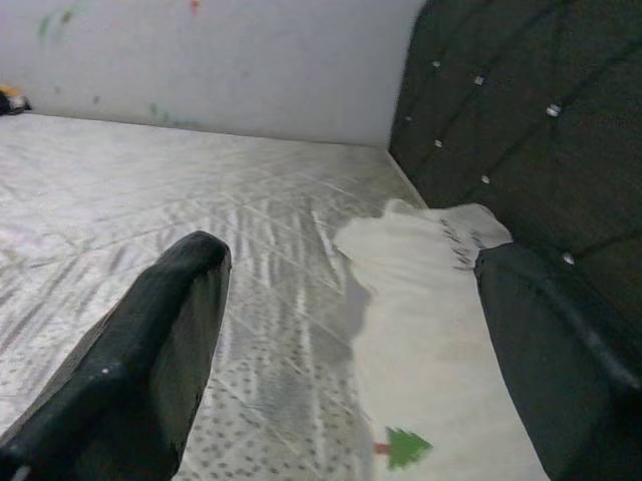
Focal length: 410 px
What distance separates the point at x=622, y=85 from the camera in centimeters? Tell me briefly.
55.3 centimeters from the camera.
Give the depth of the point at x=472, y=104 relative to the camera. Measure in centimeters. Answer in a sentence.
The depth is 91.5 centimeters.
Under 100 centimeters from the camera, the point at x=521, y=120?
Yes.
